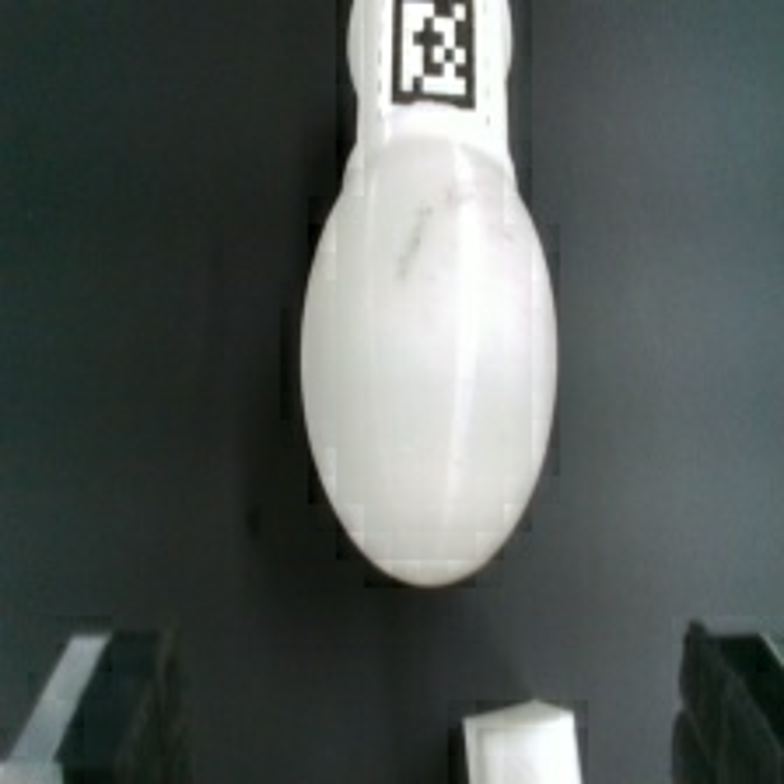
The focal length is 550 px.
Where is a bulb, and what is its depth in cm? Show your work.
Position in the image: (428, 327)
Opposite edges: (309, 292), (547, 292)
Apparent size = 547 - 309 = 238 px
Physical size ≈ 5.1 cm
Depth = focal length * physical size / apparent size = 550 * 5.1 / 238 = 11.8 cm
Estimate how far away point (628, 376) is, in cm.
16.3
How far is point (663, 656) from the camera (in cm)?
15.1
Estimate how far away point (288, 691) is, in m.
0.147
